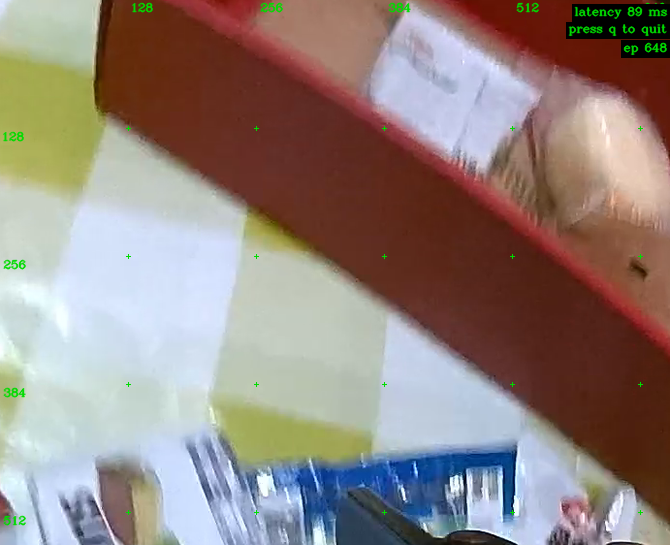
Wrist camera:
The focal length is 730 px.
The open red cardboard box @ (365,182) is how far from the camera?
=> 21.4 cm
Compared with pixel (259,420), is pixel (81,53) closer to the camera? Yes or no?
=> no
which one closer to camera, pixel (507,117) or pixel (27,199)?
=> pixel (27,199)
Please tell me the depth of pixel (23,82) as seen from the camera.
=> 24.1 cm
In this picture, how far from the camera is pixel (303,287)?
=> 24.4 cm
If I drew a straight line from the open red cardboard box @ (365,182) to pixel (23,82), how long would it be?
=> 13.1 cm
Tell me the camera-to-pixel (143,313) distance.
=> 22.0 cm
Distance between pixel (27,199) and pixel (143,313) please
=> 5.5 cm
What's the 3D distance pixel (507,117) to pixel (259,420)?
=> 16.7 cm
